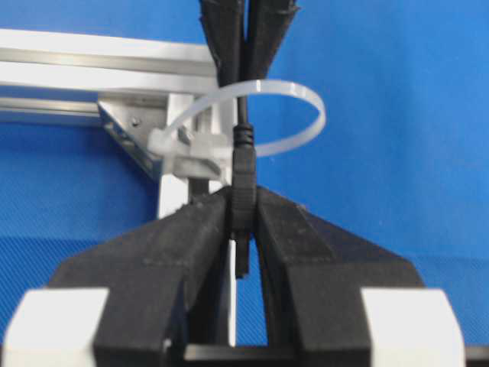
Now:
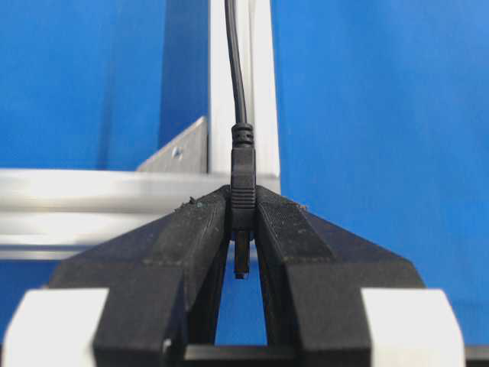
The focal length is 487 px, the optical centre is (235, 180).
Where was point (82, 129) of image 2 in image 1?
out of view
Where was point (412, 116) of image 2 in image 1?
out of view
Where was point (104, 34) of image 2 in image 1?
out of view
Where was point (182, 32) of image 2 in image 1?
out of view
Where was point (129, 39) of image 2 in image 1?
out of view
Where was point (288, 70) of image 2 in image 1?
out of view
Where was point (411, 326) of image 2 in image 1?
on the gripper
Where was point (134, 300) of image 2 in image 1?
on the gripper
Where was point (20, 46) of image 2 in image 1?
out of view
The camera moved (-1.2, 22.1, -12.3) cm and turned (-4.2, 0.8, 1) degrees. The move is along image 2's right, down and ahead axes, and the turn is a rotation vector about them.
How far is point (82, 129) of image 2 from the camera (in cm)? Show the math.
In image 1: out of view, so can't triangulate
Depth: about 23.3 cm
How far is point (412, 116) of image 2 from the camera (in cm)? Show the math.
In image 1: out of view, so can't triangulate
Depth: about 26.1 cm
